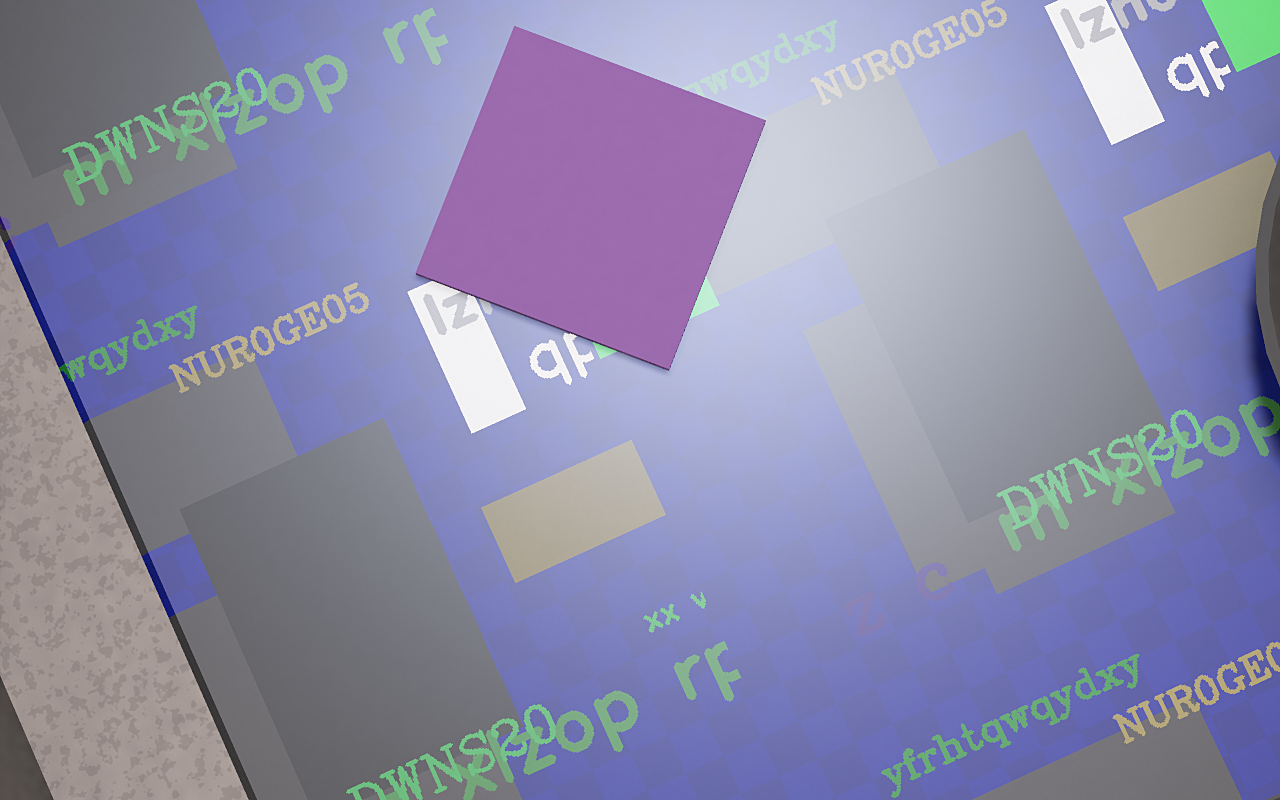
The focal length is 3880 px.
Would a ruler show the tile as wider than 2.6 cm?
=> Yes
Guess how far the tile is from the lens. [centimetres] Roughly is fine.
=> Approx. 92 cm
